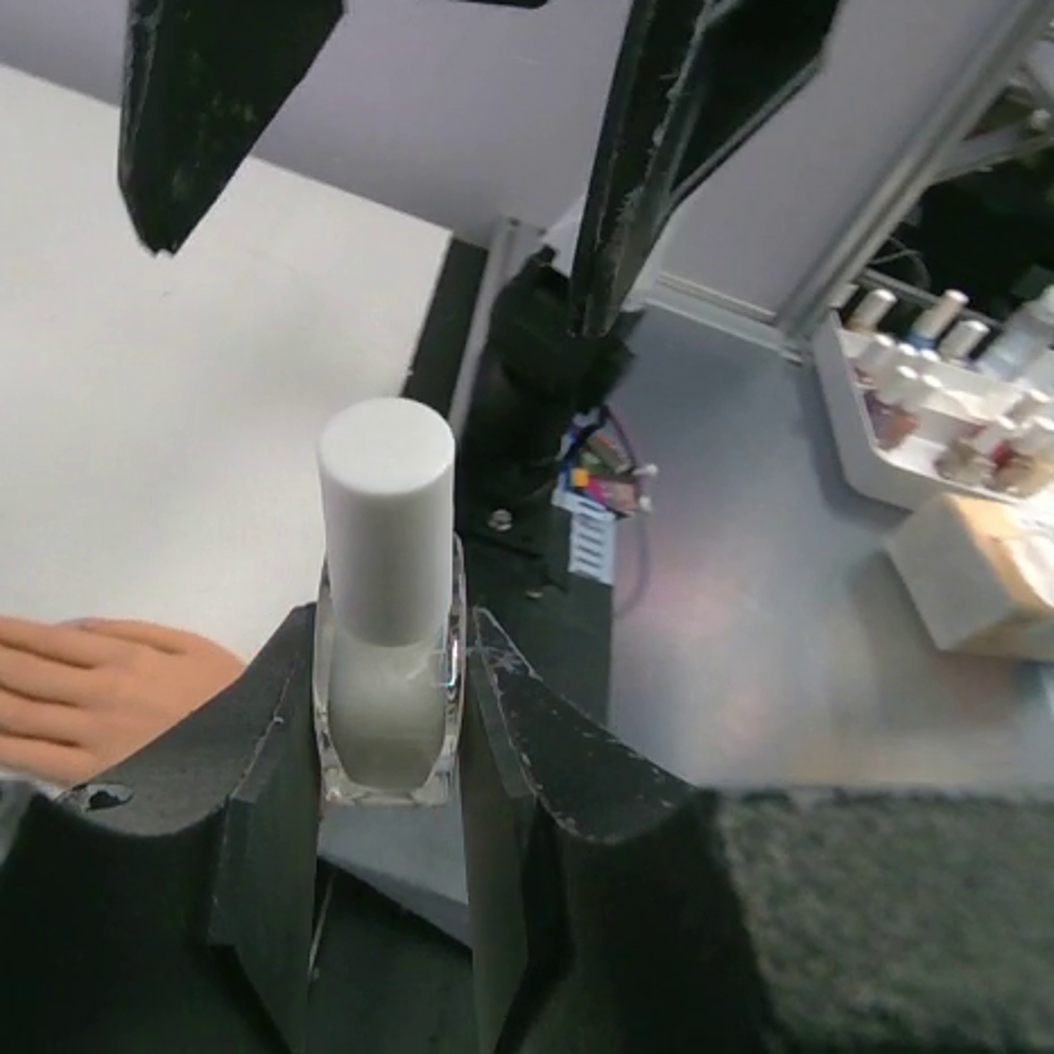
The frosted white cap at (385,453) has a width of 1.5 cm.
